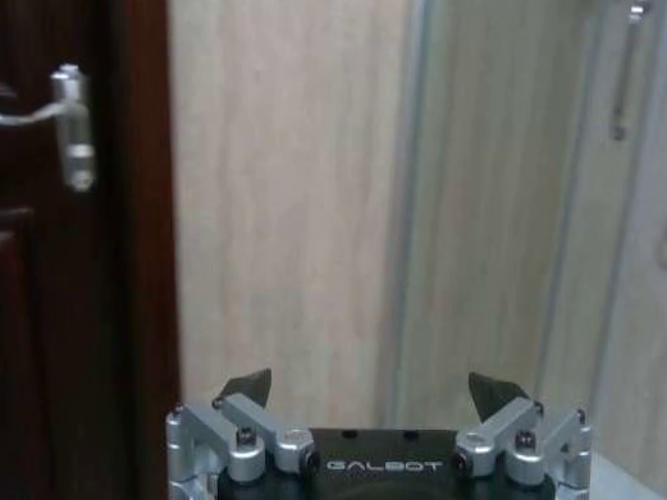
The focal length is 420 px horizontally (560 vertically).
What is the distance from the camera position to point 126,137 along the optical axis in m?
0.646

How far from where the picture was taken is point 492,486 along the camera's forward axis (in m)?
0.124

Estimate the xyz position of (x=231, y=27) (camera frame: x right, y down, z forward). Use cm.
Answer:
(-17.2, -28.1, 70.2)

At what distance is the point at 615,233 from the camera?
4.165 feet

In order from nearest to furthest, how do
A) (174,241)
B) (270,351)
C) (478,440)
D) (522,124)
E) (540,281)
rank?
(478,440), (174,241), (270,351), (522,124), (540,281)

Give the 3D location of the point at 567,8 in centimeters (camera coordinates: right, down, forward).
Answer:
(68.9, -53.4, 118.9)

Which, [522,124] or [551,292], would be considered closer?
[522,124]

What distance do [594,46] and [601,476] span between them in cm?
103.0

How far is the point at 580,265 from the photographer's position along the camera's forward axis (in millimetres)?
1351

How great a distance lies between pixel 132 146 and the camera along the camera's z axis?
646 mm

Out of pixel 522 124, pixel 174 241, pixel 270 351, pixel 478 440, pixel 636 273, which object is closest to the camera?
pixel 478 440

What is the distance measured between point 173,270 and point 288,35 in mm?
372

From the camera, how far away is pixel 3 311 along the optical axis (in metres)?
0.707

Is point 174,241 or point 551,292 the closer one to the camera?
point 174,241

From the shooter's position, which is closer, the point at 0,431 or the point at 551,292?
the point at 0,431

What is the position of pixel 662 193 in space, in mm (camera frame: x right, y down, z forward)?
(965, -124, 1176)

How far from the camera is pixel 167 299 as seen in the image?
71.3 centimetres

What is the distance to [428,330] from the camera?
40.39 inches

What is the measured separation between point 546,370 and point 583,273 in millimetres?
294

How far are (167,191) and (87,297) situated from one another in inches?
9.38

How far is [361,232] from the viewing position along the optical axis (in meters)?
0.939

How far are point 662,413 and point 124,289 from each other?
57.06 inches

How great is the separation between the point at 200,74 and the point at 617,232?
4.133ft
